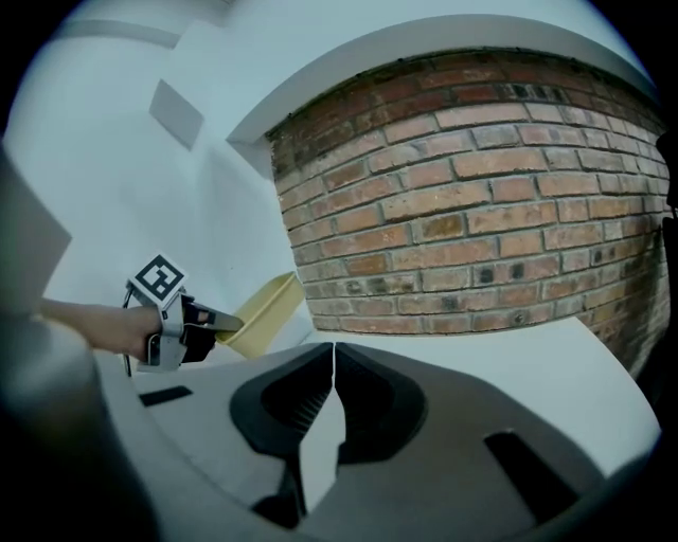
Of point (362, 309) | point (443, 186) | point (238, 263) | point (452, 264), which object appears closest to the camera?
point (443, 186)

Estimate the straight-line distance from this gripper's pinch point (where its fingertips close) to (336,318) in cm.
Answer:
39.3

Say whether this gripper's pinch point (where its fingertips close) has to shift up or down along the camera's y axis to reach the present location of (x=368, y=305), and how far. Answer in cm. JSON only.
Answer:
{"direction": "down", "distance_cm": 4.6}

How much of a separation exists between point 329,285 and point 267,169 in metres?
0.422

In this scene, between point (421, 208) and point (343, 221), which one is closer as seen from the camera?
point (421, 208)

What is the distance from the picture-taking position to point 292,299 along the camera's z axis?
27.0 cm

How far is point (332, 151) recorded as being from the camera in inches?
14.11

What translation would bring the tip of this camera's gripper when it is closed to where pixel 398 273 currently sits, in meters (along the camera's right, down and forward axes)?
(0.152, -0.042, 0.258)

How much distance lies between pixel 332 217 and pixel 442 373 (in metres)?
0.398

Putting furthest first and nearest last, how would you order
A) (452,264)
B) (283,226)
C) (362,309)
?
(283,226) → (362,309) → (452,264)

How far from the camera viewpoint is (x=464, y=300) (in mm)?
306

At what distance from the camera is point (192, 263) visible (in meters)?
0.297

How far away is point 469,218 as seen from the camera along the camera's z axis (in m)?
0.265

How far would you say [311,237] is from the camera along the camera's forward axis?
452mm

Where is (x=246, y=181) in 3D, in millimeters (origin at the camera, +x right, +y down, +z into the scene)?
(-264, -253, 392)

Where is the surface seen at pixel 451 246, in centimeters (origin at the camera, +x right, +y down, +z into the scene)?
(24.3, -4.8, 29.6)

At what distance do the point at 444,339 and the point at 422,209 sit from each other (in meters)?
0.316

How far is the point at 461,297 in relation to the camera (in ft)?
1.012

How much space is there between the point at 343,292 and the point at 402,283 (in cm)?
16.3

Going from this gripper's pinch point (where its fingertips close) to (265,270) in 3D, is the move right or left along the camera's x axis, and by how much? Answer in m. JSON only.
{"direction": "left", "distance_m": 0.198}

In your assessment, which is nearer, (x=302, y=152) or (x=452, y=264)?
(x=452, y=264)

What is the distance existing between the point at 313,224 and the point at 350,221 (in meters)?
0.113

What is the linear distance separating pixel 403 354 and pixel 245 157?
69.4cm

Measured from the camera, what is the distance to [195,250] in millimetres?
302

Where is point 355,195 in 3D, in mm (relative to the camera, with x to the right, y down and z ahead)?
(43, -178, 365)

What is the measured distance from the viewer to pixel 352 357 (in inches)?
3.35

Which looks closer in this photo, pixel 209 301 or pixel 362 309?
pixel 209 301
